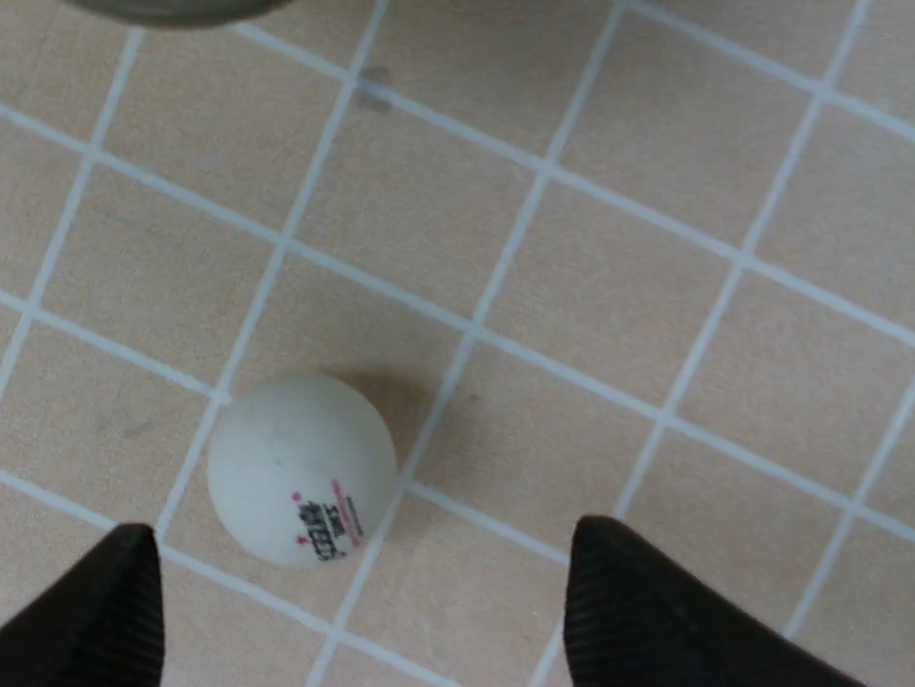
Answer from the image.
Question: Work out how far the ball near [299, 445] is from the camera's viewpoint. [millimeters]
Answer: 170 mm

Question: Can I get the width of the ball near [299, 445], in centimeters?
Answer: 3.9 cm

